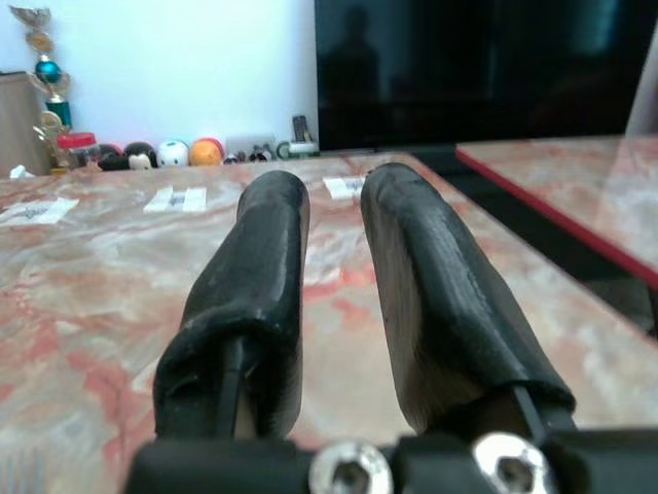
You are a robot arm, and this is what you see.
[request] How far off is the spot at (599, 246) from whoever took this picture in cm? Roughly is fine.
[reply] 50 cm
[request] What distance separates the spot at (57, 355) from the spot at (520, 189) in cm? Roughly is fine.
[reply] 64 cm
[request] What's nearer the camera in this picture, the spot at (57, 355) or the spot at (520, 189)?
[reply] The spot at (57, 355)
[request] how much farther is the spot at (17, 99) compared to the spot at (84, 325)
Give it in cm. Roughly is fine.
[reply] 76 cm
